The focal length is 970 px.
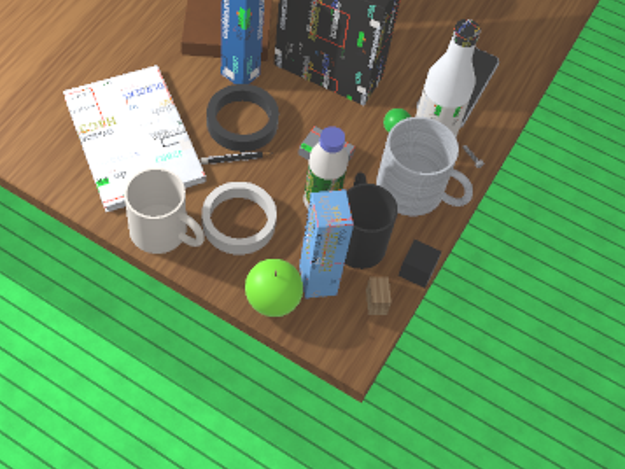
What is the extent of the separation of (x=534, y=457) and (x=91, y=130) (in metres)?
1.124

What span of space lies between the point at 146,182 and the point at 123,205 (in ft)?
0.223

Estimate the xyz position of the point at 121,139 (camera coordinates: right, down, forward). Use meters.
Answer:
(-0.257, -0.128, 1.296)

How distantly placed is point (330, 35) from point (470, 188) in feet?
0.907

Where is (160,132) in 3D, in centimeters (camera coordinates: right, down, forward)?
(-20.7, -13.9, 130.7)

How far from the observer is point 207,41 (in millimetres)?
1376

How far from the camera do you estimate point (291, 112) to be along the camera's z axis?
136.0 centimetres

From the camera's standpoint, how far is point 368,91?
1.358 m

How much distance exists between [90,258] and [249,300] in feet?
3.224

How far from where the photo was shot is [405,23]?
1463mm

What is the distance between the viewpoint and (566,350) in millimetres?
2063

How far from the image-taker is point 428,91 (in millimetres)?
1244

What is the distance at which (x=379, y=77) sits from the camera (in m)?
1.382

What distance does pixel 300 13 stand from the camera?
1.285 m

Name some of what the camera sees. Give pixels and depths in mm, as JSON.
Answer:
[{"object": "box", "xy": [242, 23], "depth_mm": 1257}, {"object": "block", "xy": [379, 296], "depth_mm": 1191}]
